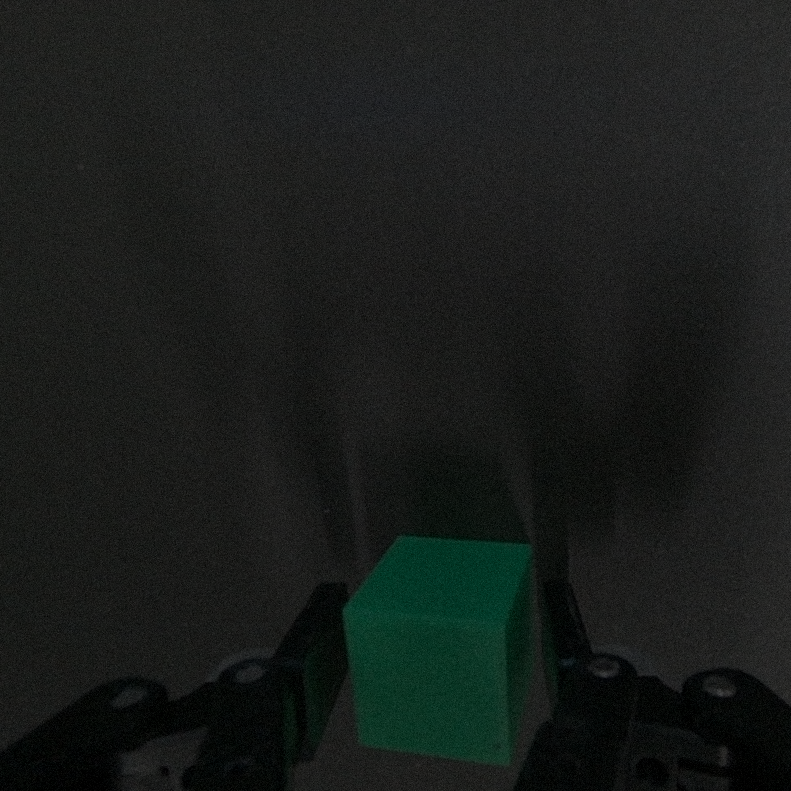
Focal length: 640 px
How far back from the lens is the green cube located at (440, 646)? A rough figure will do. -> 13 cm
